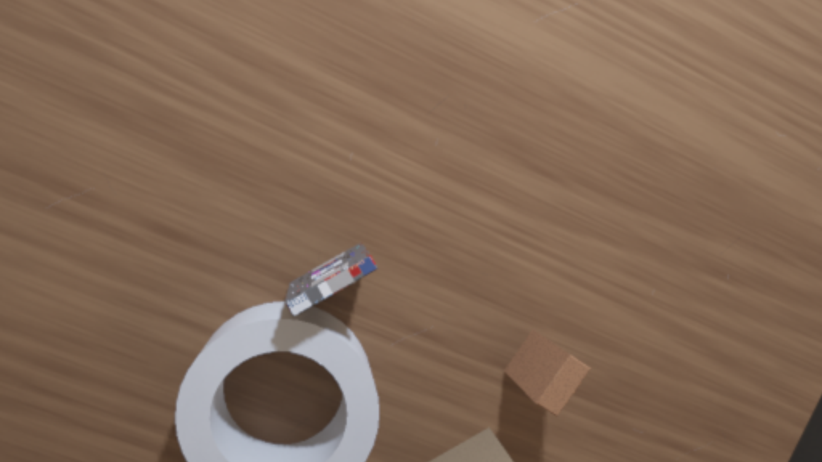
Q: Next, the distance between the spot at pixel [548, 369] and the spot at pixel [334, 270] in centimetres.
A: ~13.8 centimeters
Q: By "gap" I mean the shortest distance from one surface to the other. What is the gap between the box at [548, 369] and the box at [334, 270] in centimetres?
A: ~11.9 centimeters
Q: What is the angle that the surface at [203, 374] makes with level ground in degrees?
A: ~0°
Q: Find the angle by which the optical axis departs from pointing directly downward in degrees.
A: ~10°
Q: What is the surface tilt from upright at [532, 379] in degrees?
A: ~0°
